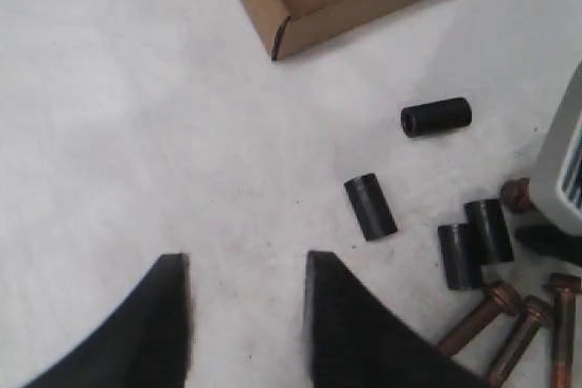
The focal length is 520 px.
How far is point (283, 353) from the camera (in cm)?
25.8
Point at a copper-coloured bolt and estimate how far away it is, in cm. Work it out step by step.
Pixel: (514, 194)
Edges: (513, 181), (519, 213)
Size in the image = sqrt((519 - 513)^2 + (213 - 181)^2) = 33 px
Physical size ≈ 1.7 cm
Depth = focal length * physical size / size in the image = 520 * 1.7 / 33 = 26.8 cm
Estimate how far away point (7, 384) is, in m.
0.25
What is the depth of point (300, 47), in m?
0.29
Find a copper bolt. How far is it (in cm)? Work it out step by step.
Pixel: (503, 300)
Edges: (441, 340), (515, 291)
Size in the image = sqrt((515 - 441)^2 + (340 - 291)^2) = 89 px
Physical size ≈ 4.4 cm
Depth = focal length * physical size / size in the image = 520 * 4.4 / 89 = 25.7 cm
